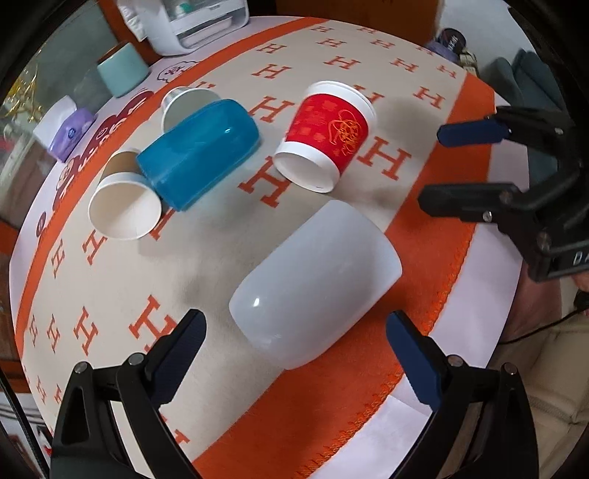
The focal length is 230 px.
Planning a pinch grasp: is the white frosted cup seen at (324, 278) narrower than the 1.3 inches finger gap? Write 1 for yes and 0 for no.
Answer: 0
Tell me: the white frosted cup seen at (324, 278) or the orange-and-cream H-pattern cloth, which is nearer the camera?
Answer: The white frosted cup.
